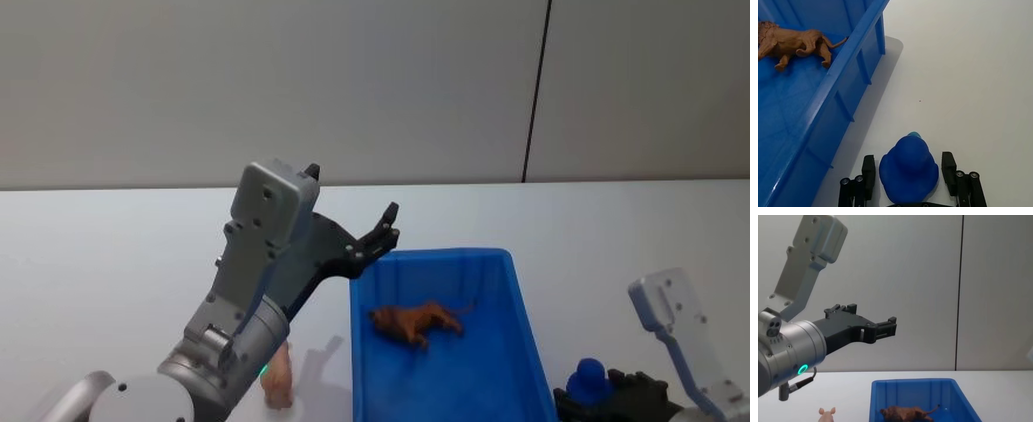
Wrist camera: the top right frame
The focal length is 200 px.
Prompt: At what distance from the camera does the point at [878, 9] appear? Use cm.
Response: about 18.5 centimetres

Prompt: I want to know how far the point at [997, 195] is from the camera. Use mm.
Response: about 162 millimetres

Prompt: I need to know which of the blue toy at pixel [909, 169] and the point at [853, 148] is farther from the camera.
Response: the point at [853, 148]

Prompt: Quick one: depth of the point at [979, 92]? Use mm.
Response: about 218 millimetres

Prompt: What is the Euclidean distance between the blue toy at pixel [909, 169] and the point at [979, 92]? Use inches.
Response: about 5.1 inches

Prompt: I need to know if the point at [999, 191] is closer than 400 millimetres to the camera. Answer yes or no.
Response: yes

